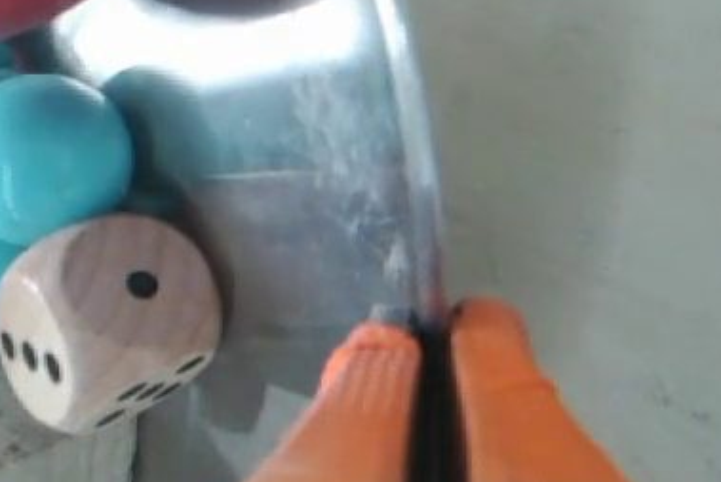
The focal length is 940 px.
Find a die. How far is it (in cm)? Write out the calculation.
Location: (109, 307)
Opposite edges: (73, 227), (140, 412)
Size in the image = √((140 − 73)² + (412 − 227)²) = 197 px
Real size ≈ 3.4 cm
Depth = focal length × real size ÷ size in the image = 940 × 3.4 ÷ 197 = 16.2 cm
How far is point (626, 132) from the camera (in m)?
0.18
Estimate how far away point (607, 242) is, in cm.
18.6
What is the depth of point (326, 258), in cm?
14.2
